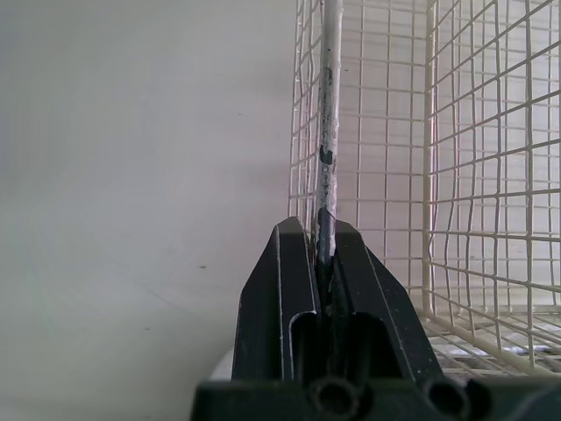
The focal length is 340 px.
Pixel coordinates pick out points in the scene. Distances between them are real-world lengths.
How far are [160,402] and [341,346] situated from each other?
0.14m

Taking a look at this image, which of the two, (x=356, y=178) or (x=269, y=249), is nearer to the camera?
(x=269, y=249)

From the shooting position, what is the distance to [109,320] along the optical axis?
0.550 feet

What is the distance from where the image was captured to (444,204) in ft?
0.60

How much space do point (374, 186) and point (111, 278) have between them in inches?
5.57

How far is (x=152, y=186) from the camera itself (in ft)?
0.56

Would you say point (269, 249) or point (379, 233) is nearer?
point (269, 249)

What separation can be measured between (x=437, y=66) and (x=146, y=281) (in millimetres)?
191

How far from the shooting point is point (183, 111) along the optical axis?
6.74 inches

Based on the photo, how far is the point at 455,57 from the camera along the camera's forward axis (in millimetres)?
186

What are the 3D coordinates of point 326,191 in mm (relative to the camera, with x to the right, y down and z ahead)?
(10, -3, 72)

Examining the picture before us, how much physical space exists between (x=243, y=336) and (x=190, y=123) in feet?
0.44

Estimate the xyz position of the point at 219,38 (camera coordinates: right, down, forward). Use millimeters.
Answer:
(-30, -85, 173)

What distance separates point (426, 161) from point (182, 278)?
142mm

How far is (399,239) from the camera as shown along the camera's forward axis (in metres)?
0.18

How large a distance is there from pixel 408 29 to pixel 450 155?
0.07 m

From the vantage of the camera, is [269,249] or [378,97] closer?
[269,249]

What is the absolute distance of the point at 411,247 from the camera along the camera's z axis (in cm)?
18.1

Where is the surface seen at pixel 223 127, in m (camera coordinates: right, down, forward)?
(-0.028, -0.040, 0.173)

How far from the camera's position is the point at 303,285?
6.5cm

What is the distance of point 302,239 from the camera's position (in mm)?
75
